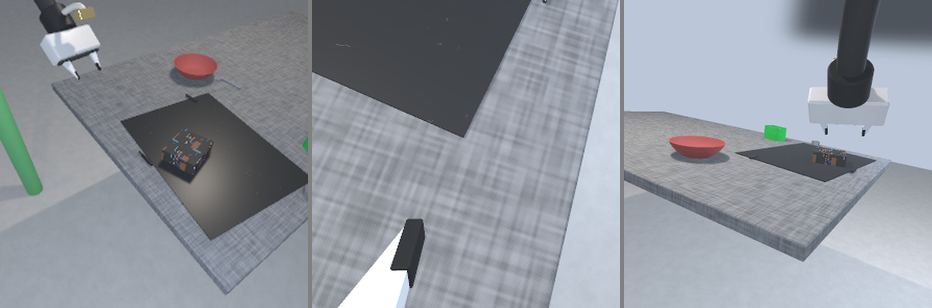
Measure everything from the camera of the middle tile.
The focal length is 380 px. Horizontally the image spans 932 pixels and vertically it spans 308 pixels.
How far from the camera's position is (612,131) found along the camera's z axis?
1.12 meters

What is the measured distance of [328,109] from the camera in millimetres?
283

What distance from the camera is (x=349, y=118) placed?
0.922 feet

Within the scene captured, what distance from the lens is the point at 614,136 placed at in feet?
3.66

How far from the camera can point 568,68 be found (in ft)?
0.96

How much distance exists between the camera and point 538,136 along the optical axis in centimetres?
27.8

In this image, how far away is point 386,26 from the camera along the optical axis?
299mm

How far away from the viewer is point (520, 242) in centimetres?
25.8

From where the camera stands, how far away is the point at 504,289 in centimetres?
25.0
